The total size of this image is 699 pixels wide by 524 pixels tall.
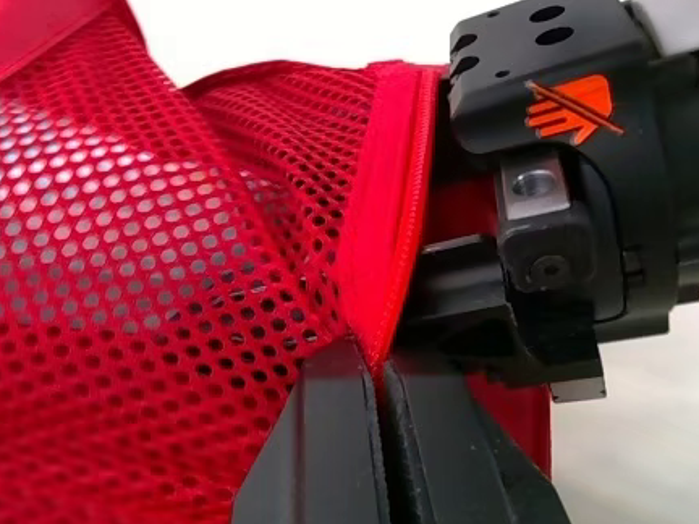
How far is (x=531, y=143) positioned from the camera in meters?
0.10

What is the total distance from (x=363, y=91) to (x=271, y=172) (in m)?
0.03

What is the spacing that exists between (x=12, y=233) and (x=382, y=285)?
0.07 m

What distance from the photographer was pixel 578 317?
104mm

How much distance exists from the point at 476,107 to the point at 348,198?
1.00 inches

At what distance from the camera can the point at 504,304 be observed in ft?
0.34

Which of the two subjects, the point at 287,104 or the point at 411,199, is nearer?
the point at 411,199

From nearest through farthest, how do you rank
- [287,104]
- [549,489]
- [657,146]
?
[549,489] → [657,146] → [287,104]

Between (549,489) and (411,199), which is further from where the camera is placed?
(411,199)

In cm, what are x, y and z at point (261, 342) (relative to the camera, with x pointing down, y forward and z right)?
(1.3, 10.6, -1.5)

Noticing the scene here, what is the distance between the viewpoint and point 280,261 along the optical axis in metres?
0.11

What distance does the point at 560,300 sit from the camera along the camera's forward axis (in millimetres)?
103

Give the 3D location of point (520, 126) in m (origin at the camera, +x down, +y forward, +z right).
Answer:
(-0.020, 0.099, 0.026)

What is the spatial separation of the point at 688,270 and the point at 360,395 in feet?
0.19

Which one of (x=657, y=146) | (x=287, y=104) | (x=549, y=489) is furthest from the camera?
(x=287, y=104)

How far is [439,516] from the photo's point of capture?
60 millimetres

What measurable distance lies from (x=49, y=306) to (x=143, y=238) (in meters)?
0.02

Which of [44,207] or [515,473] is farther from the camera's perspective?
[44,207]

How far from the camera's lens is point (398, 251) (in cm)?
9.9

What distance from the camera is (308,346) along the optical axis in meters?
0.10

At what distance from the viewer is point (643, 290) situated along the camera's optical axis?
10.2 centimetres

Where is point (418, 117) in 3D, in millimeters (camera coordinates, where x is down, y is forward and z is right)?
(-25, 114, 12)
